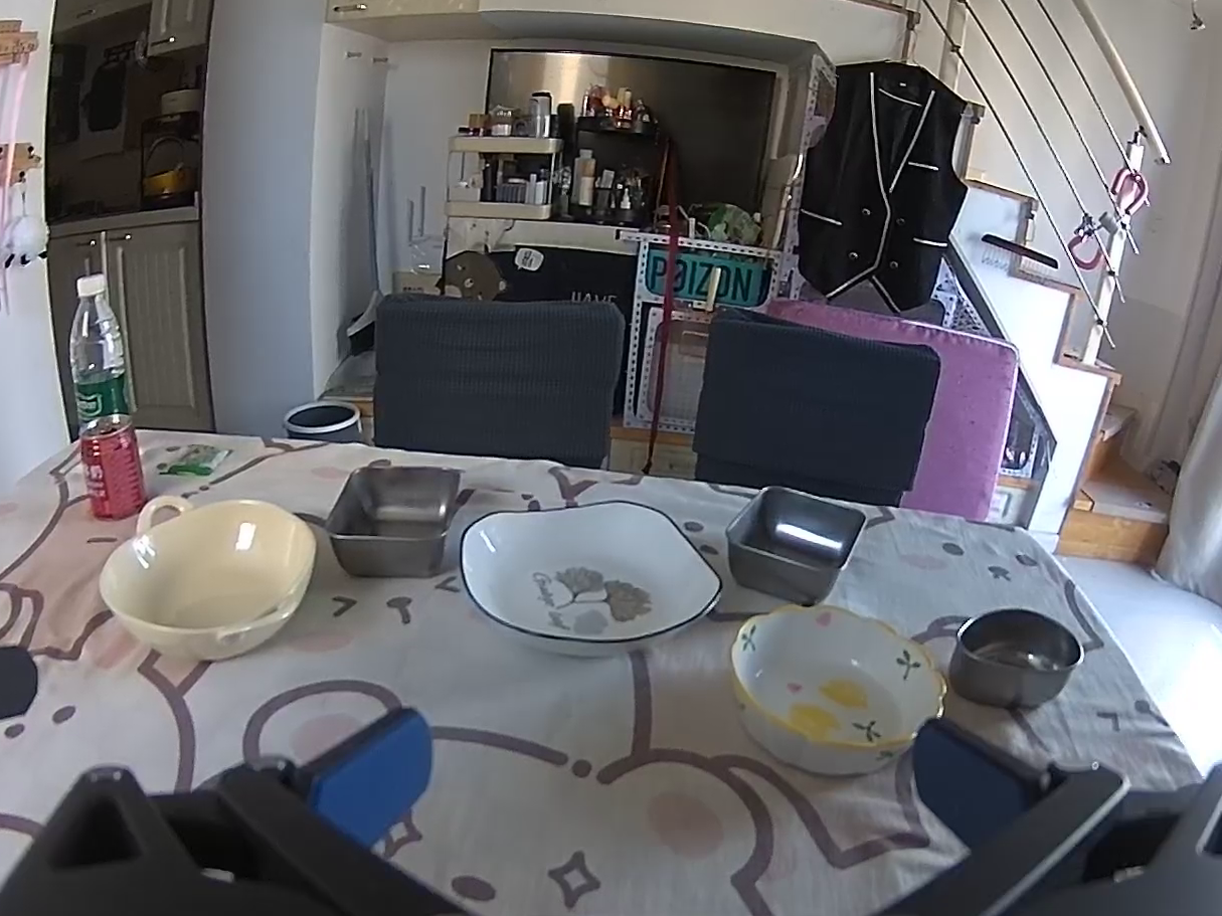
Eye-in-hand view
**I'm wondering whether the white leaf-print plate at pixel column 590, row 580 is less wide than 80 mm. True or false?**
False

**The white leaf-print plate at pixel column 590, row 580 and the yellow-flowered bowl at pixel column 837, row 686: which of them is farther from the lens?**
The white leaf-print plate

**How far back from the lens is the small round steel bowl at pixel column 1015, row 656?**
About 561 mm

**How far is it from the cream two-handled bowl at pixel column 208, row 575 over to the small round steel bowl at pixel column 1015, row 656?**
About 659 mm

